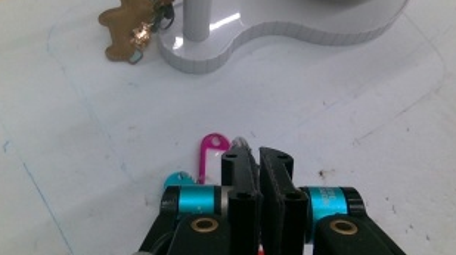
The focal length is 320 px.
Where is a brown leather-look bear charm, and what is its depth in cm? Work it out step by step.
Pixel: (126, 19)
Edge pixels: (101, 14), (146, 28)
Span in pixels = sqrt((146 - 101)^2 + (28 - 14)^2) = 47 px
True span ≈ 3.4 cm
Distance from the camera = focal length * true span / span in pixels = 320 * 3.4 / 47 = 23.1 cm
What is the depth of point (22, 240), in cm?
19.5
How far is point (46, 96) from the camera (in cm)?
22.5
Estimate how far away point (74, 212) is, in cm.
20.3
